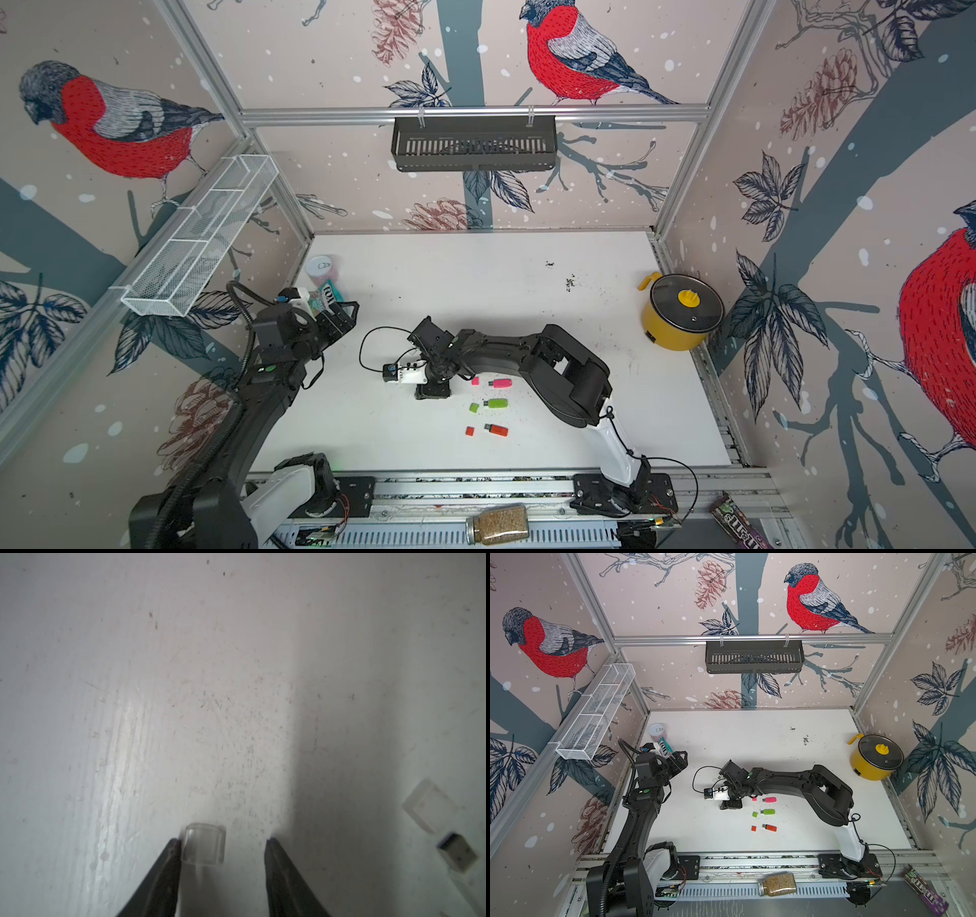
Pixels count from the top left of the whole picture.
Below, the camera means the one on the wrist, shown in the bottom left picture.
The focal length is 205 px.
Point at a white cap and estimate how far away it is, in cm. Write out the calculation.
Location: (429, 808)
Opposite edges: (412, 792), (449, 825)
Apparent size = √((449 − 412)² + (825 − 792)²) = 50 px
True size ≈ 2.5 cm
Depth = focal length × true size ÷ apparent size = 205 × 2.5 ÷ 50 = 10.2 cm
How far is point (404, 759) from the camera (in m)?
0.109
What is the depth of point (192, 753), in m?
0.103
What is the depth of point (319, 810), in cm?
10.4
